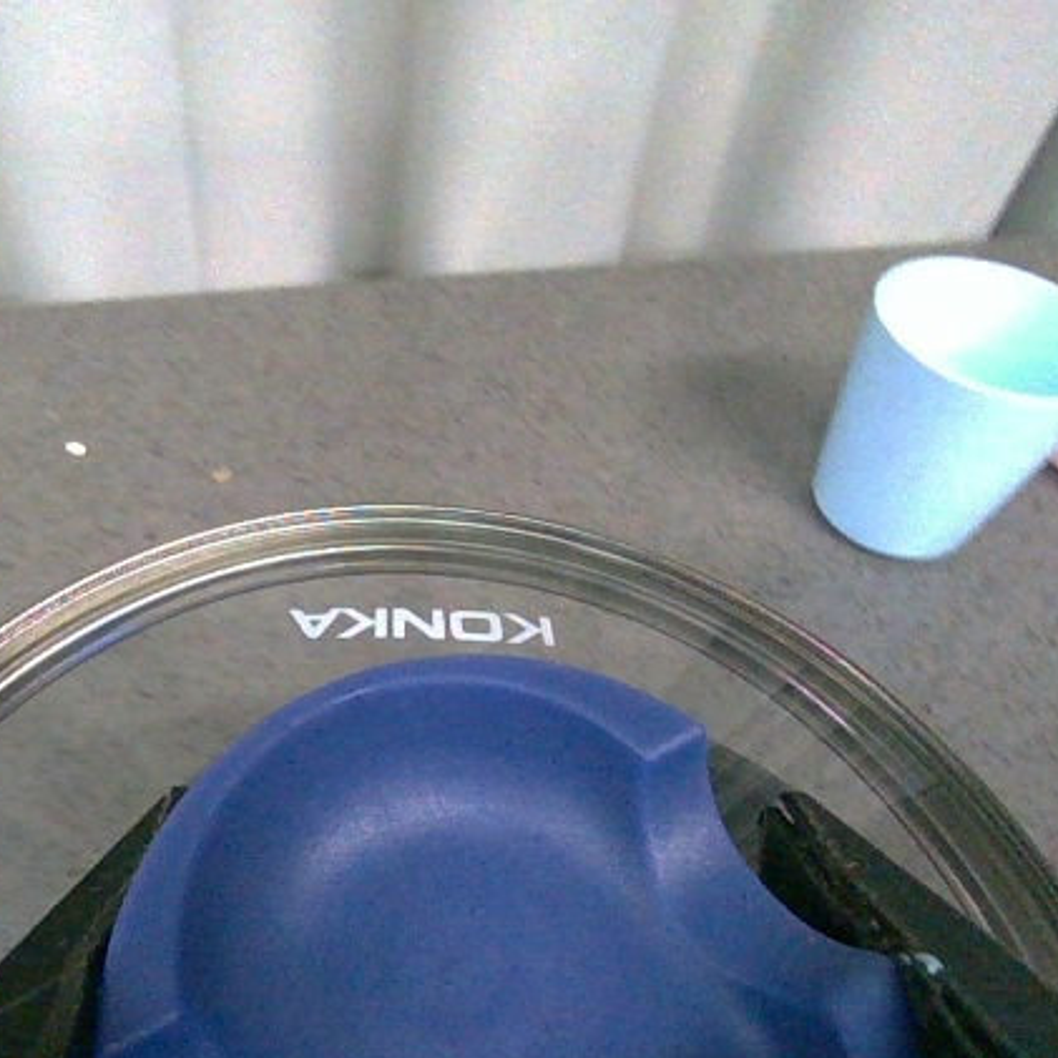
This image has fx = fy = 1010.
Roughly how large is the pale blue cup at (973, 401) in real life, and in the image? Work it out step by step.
Real size ≈ 10.0 cm
Edge pixels: (922, 556), (1017, 270)
Size in the image = √((1017 - 922)² + (556 - 270)²) = 301 px
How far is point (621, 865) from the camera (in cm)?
8.2
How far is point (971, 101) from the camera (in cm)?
45.9
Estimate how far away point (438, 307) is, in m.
0.448
